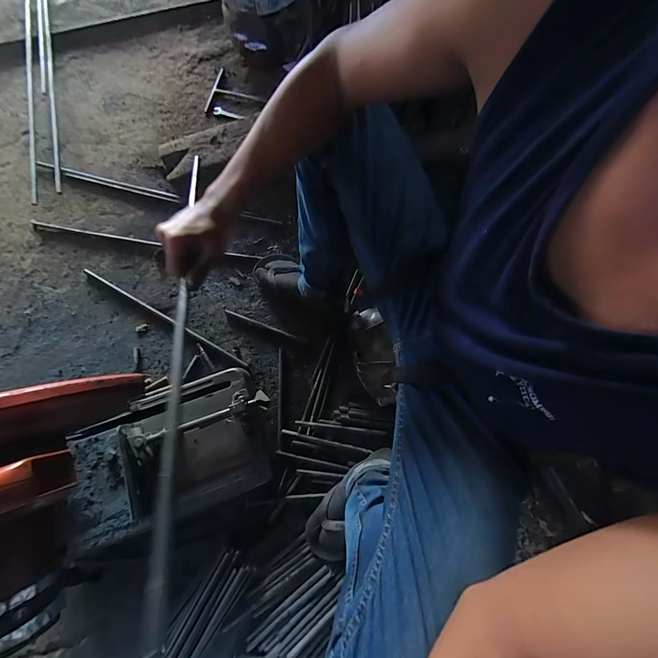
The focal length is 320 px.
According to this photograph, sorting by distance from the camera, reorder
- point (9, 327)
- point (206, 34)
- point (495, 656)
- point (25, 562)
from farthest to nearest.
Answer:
1. point (206, 34)
2. point (9, 327)
3. point (25, 562)
4. point (495, 656)

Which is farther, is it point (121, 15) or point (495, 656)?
point (121, 15)

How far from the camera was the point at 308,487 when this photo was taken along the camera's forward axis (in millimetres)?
706

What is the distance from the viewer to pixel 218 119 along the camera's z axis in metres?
0.95

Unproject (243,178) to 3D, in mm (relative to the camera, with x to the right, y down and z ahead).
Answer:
(-110, -194, 409)

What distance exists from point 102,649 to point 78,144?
1.22 m

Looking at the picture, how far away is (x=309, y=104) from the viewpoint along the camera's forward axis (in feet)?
1.25

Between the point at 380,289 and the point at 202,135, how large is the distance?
717 mm

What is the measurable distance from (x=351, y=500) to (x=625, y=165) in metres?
0.57

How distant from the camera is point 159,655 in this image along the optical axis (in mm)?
616

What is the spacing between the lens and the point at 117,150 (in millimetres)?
907

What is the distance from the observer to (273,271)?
0.78 metres

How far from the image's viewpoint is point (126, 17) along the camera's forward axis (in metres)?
1.05

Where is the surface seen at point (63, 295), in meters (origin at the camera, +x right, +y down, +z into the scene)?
(-0.672, -0.084, 0.801)

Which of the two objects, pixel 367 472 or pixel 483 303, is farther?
pixel 367 472

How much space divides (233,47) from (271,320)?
35.86 inches

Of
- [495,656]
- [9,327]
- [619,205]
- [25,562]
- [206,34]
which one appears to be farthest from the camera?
[206,34]

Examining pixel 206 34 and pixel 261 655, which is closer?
pixel 261 655

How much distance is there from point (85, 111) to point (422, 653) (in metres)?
1.39

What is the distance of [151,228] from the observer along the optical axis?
0.85m

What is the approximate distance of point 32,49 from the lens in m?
1.02

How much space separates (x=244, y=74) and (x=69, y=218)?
662mm

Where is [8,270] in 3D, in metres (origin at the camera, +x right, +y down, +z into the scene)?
(-0.824, -0.150, 0.815)
